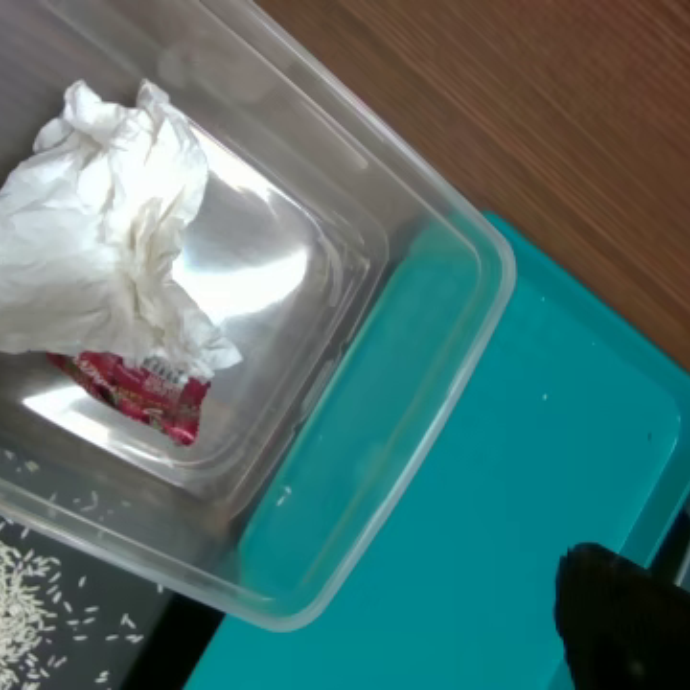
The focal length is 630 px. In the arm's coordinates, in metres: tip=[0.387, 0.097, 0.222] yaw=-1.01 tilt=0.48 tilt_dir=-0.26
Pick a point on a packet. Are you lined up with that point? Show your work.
Packet: at (150, 384)
Spot straight below the gripper: (110, 369)
Offset right in the picture ≈ 0.018 m
Offset up in the picture ≈ -0.008 m
Picture right, in the arm's axes = (cos(yaw), sin(yaw)) = (cos(-1.01), sin(-1.01)) = (0.532, -0.847)
Picture up, in the arm's axes = (-sin(yaw), cos(yaw)) = (0.847, 0.532)
Move = offset right × picture right + offset up × picture up = 0.018 × (0.532, -0.847) + (-0.008) × (0.847, 0.532) = (0.003, -0.020) m
New position = tip + move = (0.387, 0.097) + (0.003, -0.020) = (0.390, 0.077) m
Length of the move = √(0.003² + (-0.020)²) = 0.02022 m
Lined up (within 0.02 m)? 0.02022 ≥ 0.02, so no
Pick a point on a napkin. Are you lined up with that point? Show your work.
Napkin: at (98, 229)
Spot straight below the gripper: (110, 369)
Offset right in the picture ≈ -0.003 m
Offset up in the picture ≈ 0.060 m
Picture right, in the arm's axes = (cos(yaw), sin(yaw)) = (cos(-1.01), sin(-1.01)) = (0.532, -0.847)
Picture up, in the arm's axes = (-sin(yaw), cos(yaw)) = (0.847, 0.532)
Move = offset right × picture right + offset up × picture up = -0.003 × (0.532, -0.847) + 0.060 × (0.847, 0.532) = (0.049, 0.034) m
New position = tip + move = (0.387, 0.097) + (0.049, 0.034) = (0.436, 0.131) m
Length of the move = √(0.049² + 0.034²) = 0.060 m
Lined up (within 0.02 m)? 0.060 ≥ 0.02, so no
